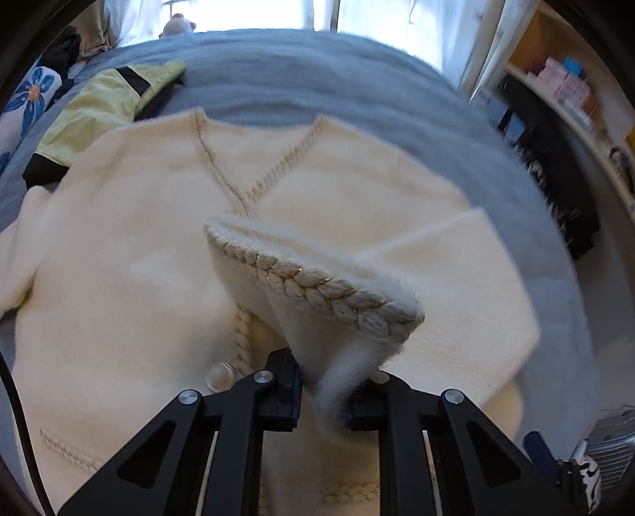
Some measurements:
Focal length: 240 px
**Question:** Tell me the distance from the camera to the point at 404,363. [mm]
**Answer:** I'd say 167 mm.

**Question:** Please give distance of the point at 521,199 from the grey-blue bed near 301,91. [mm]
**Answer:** Somewhere around 467 mm.

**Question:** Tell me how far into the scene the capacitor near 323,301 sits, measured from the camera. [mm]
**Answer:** I can't find the capacitor in this picture.

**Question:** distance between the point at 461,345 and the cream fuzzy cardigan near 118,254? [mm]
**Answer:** That's roughly 311 mm.

